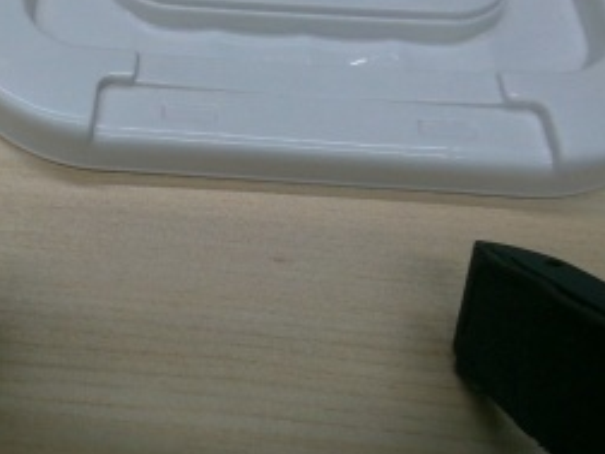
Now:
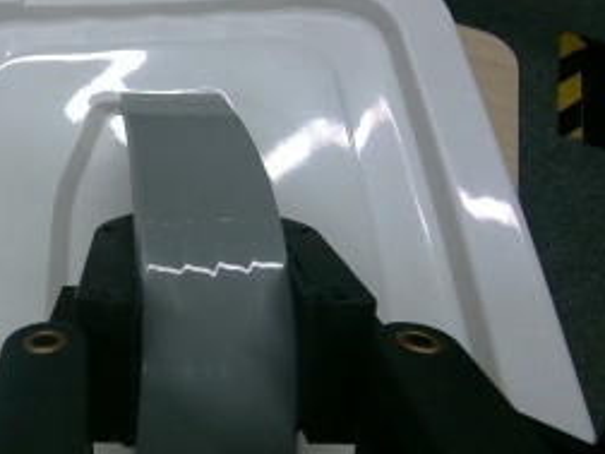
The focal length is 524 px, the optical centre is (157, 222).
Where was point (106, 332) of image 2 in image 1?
moved
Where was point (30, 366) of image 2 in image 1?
on the gripper
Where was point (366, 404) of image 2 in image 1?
on the gripper
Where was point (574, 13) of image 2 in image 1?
out of view
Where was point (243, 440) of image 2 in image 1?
out of view
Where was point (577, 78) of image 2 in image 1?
out of view
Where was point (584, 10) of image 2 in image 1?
out of view
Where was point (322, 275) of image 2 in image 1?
on the gripper
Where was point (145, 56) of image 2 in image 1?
out of view
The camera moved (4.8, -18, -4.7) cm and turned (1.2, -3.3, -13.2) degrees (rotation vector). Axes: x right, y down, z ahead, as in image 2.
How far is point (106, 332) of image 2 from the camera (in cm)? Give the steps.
In image 1: it moved, so can't triangulate
Depth by eye ~ 7.3 cm
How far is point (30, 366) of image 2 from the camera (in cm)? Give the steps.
In image 1: it moves with the camera, so can't triangulate
Depth by eye ~ 6.4 cm
